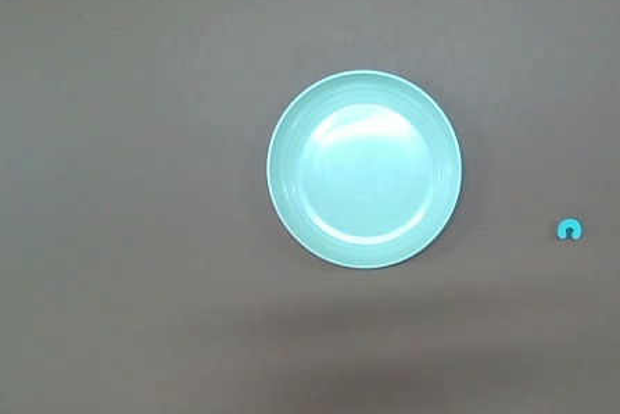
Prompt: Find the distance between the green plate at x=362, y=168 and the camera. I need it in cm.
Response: Depth: 56.2 centimeters.

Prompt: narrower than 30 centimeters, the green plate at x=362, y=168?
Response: yes

